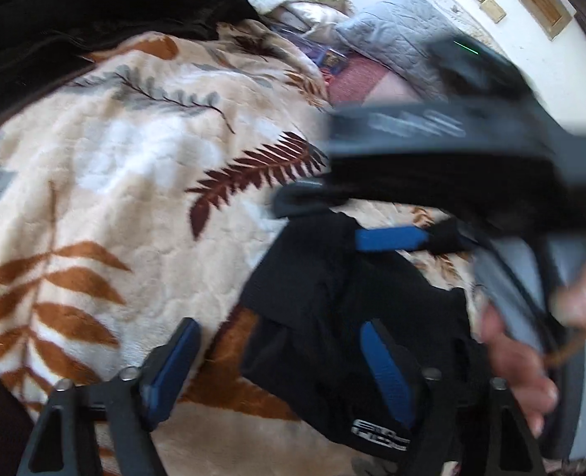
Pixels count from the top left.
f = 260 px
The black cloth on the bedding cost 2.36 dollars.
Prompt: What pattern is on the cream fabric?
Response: Fern-like leaves

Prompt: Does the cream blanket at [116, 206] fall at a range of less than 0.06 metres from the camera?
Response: No

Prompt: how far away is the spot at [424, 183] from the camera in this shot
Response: Approx. 0.085 metres

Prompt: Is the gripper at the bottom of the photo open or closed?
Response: Open

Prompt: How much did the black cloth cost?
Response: 2.36 dollars

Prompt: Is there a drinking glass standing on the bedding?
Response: No, there is no drinking glass on the bedding.

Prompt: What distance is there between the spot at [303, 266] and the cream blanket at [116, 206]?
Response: Approx. 0.111 metres

